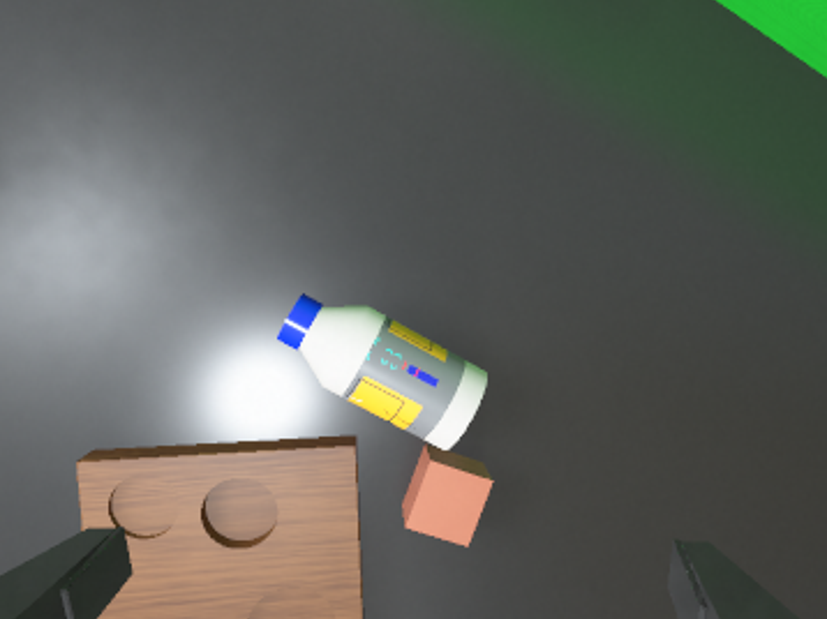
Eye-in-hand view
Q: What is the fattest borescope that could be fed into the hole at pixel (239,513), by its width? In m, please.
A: 0.043
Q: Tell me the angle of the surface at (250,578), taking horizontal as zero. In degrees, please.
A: 0
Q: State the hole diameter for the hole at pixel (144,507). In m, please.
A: 0.038
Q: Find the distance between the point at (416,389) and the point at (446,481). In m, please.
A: 0.063
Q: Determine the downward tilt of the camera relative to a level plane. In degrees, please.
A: 84
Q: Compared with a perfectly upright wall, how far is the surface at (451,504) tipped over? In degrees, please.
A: 90
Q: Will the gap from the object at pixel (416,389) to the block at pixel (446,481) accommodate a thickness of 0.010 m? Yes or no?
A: No.
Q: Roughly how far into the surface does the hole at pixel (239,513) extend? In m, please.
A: 0.012
